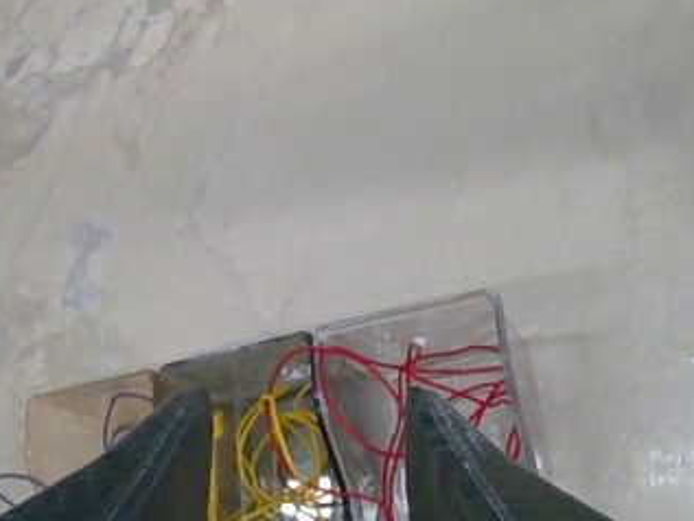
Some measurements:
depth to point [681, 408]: 35.9 centimeters
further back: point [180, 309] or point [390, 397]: point [180, 309]
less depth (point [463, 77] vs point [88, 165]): point [463, 77]
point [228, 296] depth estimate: 47.1 centimeters
